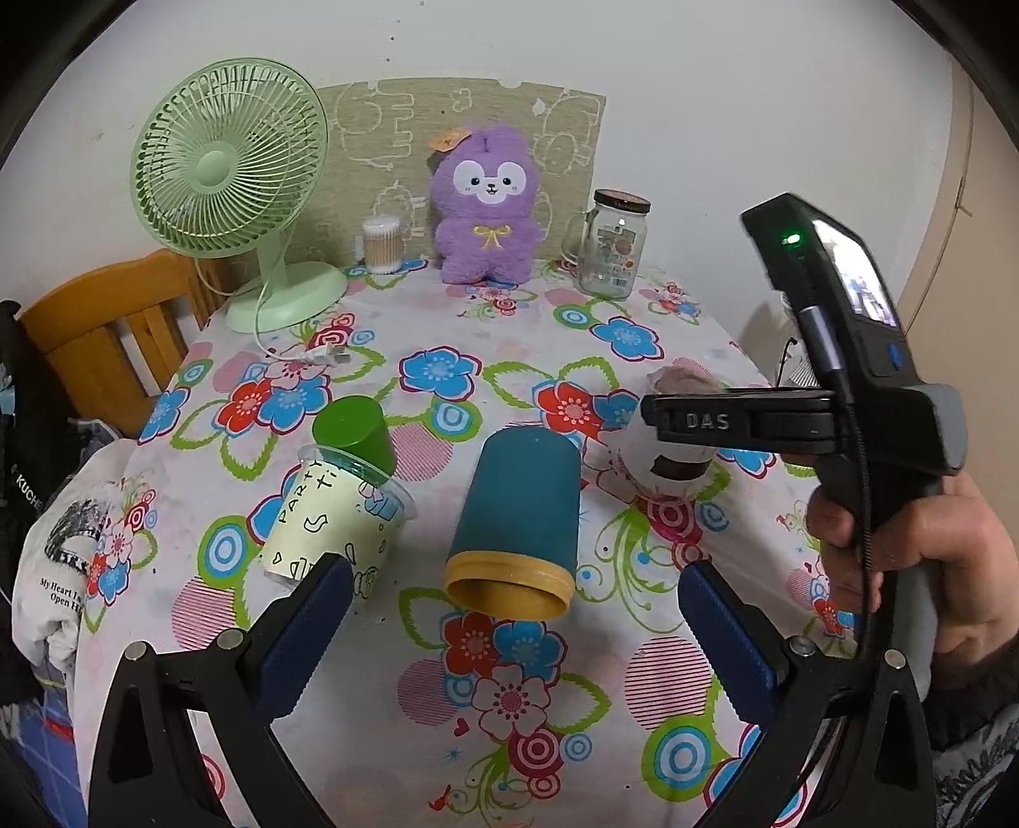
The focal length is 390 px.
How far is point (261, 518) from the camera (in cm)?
23.1
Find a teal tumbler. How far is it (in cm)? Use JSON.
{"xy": [520, 513], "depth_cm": 19.4}
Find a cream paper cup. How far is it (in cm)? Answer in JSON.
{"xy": [332, 521], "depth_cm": 17.1}
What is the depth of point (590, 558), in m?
0.239
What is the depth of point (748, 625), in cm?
7.4
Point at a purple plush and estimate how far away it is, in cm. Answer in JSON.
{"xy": [486, 204], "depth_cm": 41.1}
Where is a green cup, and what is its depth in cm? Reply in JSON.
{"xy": [354, 430], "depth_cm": 23.3}
